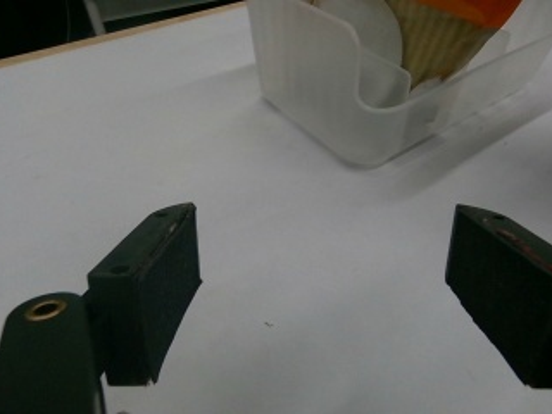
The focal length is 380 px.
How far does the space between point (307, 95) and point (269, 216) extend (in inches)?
3.47

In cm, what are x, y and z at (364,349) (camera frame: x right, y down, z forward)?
(4.0, 6.5, 16.9)

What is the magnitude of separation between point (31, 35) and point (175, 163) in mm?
1800

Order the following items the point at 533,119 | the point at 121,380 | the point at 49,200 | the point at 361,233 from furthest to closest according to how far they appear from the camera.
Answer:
the point at 533,119 > the point at 49,200 > the point at 361,233 > the point at 121,380

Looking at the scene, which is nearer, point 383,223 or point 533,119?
point 383,223

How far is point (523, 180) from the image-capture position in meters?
0.24

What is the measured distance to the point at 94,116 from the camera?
11.69 inches

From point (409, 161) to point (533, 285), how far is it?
0.20m

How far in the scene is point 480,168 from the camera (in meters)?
0.25

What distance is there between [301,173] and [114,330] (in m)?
0.19

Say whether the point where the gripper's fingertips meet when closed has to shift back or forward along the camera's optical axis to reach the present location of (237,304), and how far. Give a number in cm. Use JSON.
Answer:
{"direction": "forward", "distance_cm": 7.2}

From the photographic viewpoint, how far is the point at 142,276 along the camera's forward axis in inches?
2.76

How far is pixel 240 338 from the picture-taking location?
17.3 cm

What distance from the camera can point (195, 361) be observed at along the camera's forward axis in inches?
6.56

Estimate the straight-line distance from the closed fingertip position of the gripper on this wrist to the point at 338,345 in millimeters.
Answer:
81

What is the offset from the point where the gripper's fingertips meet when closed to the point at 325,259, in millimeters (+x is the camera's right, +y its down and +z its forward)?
(13, 21, 90)

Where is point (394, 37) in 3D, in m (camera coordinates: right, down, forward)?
(0.077, -0.111, 0.240)

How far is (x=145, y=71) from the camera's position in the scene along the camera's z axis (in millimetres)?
345

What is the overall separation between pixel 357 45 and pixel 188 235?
146 millimetres

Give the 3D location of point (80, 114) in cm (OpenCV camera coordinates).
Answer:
(-15.4, -7.3, 29.9)

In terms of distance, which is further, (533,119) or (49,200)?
(533,119)

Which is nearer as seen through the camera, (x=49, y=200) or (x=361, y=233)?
(x=361, y=233)

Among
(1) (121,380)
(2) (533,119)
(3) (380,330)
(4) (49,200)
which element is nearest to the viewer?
(1) (121,380)

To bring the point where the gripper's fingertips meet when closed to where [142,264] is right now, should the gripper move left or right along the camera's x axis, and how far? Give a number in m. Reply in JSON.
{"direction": "left", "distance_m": 0.039}

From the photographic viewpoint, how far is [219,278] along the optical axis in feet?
0.64

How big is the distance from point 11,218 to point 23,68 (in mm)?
200

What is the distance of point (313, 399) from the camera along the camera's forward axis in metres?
0.15
